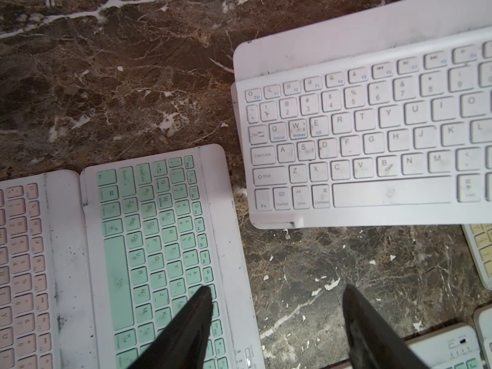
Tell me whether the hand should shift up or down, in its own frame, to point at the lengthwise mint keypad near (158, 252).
down
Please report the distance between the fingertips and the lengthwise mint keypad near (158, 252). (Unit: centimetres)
17
